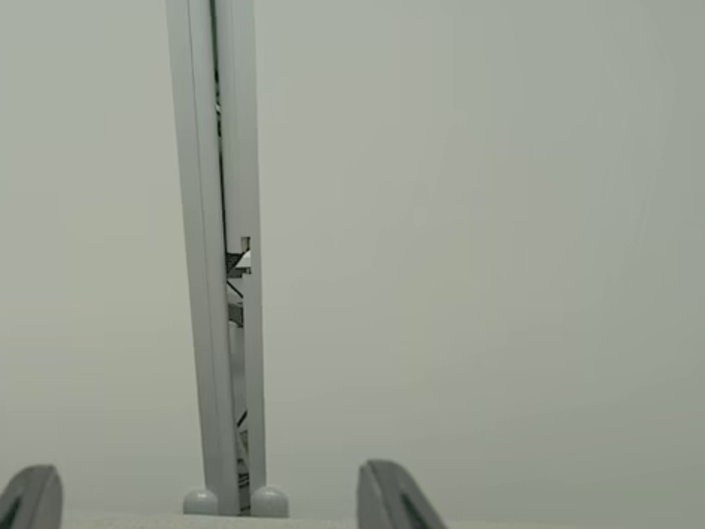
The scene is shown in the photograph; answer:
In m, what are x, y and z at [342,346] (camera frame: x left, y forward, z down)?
(0.011, 0.713, 0.079)

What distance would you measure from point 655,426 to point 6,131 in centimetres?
65.4

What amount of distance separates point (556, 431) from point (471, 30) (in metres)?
0.369

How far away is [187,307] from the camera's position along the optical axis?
689mm

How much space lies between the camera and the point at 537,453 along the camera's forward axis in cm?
74.0

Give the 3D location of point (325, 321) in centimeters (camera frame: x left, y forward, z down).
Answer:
(2.6, 70.6, 5.4)

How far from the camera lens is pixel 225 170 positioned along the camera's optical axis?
2.200 ft

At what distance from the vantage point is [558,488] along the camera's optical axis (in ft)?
2.459

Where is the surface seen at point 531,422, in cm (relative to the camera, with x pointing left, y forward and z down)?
(-16.6, 73.3, 15.2)

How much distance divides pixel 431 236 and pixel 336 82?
0.515 feet

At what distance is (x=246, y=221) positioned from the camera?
68.2 cm

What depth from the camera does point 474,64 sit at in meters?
0.653

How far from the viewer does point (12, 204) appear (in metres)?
0.652

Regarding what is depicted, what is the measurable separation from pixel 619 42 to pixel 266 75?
0.911 ft

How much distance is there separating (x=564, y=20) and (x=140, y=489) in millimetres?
574

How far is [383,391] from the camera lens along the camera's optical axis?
28.51 inches

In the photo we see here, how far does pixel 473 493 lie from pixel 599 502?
0.118 m

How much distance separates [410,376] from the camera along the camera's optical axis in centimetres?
72.1
